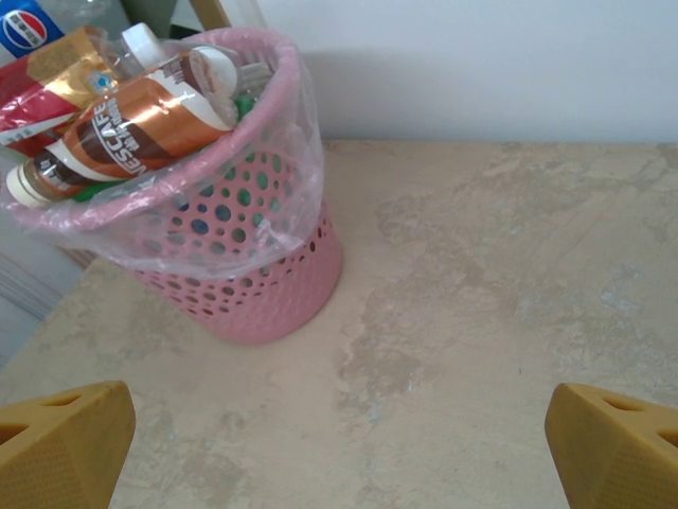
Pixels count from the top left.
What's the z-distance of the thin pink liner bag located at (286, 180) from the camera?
The camera is 31.7 cm from the thin pink liner bag located at (286, 180).
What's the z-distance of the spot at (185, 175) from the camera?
The camera is 26.1 cm from the spot at (185, 175).
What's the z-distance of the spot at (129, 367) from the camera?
The camera is 51.9 cm from the spot at (129, 367).
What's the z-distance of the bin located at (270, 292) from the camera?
The camera is 39.4 cm from the bin located at (270, 292).
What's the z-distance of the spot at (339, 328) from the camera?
The camera is 46.4 cm from the spot at (339, 328).
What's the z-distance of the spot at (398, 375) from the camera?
The camera is 40.9 cm from the spot at (398, 375).
